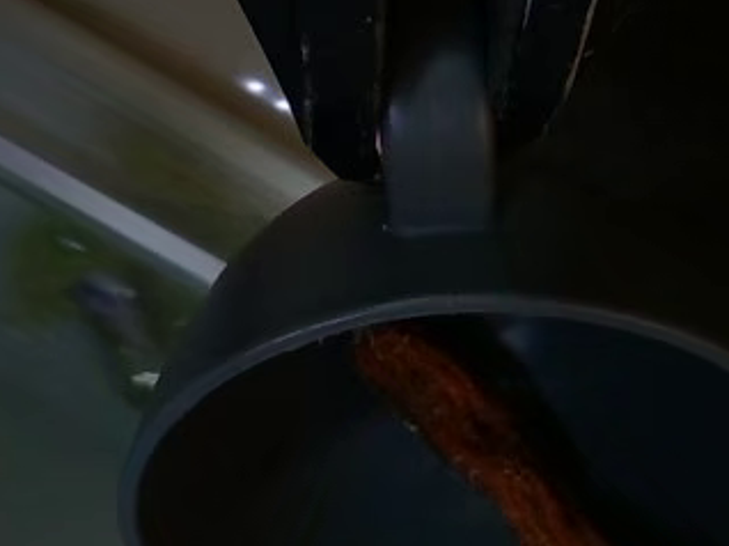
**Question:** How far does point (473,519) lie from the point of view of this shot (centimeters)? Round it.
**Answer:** Close to 16 cm.

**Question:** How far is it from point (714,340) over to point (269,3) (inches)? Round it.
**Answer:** Roughly 2 in.

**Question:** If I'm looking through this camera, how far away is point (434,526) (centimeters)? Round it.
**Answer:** About 16 cm.

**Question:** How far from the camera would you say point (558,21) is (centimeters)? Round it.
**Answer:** The depth is 7 cm.

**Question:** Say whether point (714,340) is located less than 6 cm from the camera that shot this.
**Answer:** no

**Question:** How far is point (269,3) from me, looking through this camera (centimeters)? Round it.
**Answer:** 7 cm.

